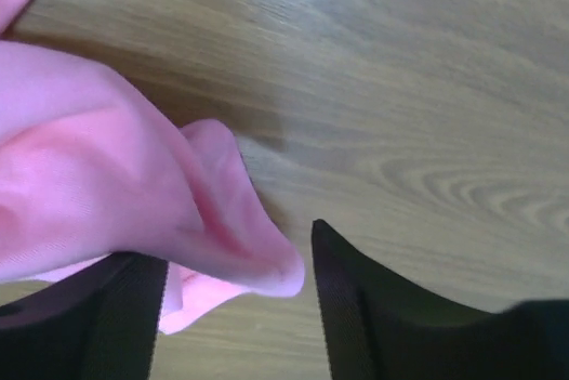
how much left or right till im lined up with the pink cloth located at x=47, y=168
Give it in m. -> left: 0.051 metres
